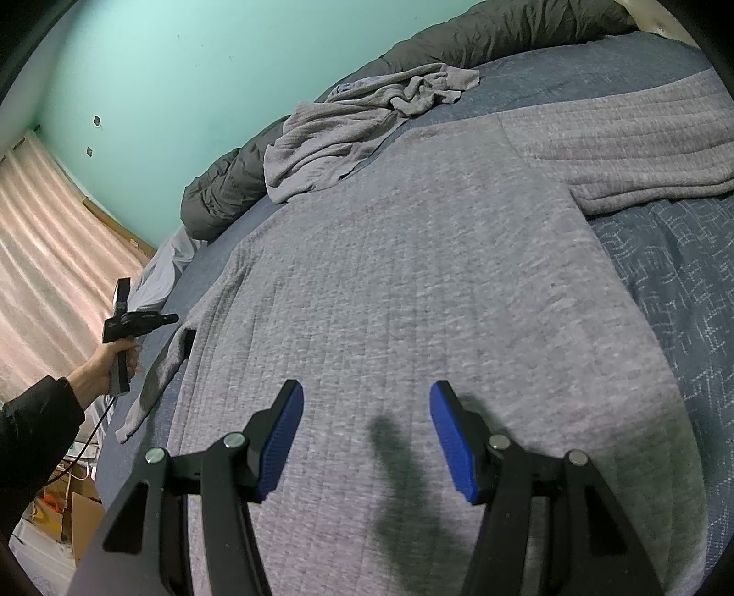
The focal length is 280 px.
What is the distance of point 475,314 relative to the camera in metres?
0.141

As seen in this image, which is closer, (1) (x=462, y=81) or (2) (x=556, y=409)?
(2) (x=556, y=409)

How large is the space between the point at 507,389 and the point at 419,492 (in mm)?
60

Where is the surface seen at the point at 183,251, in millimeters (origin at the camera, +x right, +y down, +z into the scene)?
(-865, -298, 1111)

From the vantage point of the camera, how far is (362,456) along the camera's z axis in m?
0.134

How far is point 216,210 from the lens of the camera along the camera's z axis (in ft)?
2.770

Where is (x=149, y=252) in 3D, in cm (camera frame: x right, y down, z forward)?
(-154.1, -44.1, 153.7)

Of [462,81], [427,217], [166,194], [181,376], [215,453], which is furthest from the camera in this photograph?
[166,194]

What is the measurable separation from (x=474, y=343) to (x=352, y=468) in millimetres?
90

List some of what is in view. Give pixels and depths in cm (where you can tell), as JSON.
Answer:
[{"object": "pinkish curtain", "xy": [41, 266]}, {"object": "grey knit sweater", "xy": [413, 284], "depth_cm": 18.2}, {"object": "blue patterned bedsheet", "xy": [678, 284]}, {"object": "turquoise wall", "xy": [206, 82]}, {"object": "crumpled grey garment", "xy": [348, 137], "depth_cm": 45.9}]

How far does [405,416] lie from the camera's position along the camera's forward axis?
0.134m

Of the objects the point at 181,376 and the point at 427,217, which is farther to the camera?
the point at 181,376

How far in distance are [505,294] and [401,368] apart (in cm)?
6.9

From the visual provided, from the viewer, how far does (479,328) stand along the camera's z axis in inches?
5.32

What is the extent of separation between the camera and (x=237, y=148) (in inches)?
37.56

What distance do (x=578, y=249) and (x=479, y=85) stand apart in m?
0.550

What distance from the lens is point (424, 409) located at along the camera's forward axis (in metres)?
0.130

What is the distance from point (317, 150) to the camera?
1.592 feet
